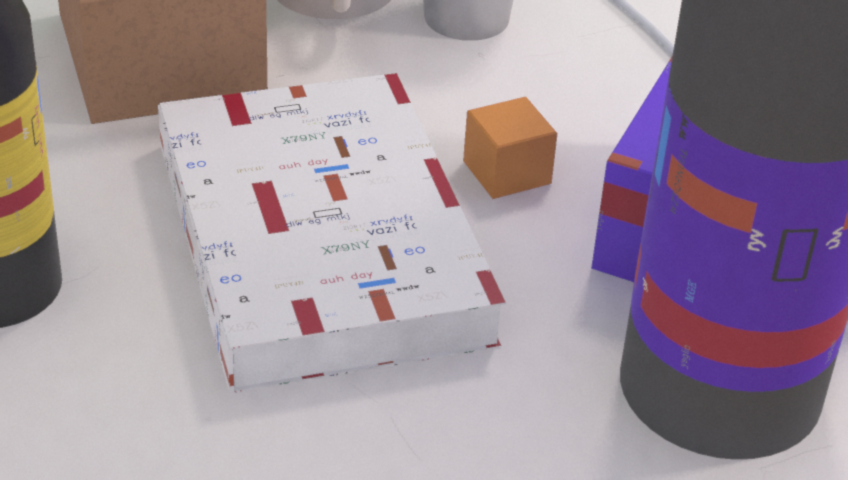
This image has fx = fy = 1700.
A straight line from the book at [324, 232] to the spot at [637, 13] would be 28 cm long.
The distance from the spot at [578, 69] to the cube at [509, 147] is 12 cm.
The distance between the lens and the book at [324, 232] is 76 cm.
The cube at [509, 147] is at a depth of 81 cm.
